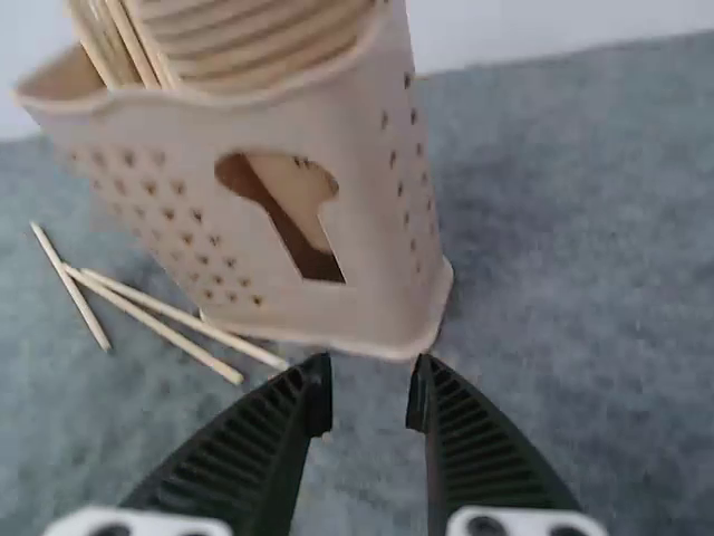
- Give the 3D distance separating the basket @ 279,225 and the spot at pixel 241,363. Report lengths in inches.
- 3.6 in.
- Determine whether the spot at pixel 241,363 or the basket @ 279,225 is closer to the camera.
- The basket @ 279,225.
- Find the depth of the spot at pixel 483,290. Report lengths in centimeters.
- 26.6 cm.
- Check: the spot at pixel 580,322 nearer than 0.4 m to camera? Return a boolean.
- True
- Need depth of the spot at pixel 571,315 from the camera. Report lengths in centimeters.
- 24.5 cm.
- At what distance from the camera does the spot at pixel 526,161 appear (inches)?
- 13.0 in.
